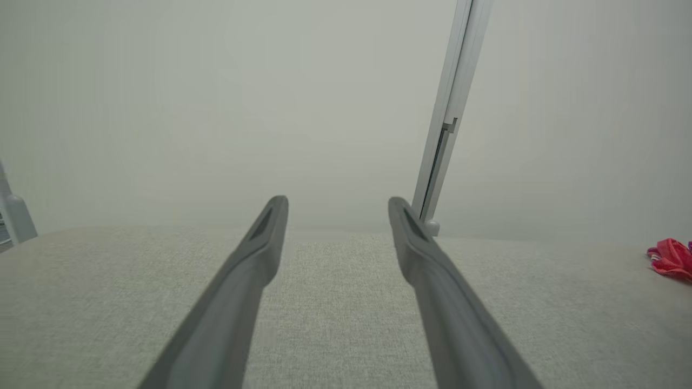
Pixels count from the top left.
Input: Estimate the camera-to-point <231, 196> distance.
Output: 640 mm
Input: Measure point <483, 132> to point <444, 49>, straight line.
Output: 207 mm
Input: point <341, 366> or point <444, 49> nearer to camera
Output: Point <341, 366>
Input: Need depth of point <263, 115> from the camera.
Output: 568 mm
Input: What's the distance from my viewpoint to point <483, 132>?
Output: 606 mm
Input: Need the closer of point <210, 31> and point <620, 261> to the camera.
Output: Point <620, 261>
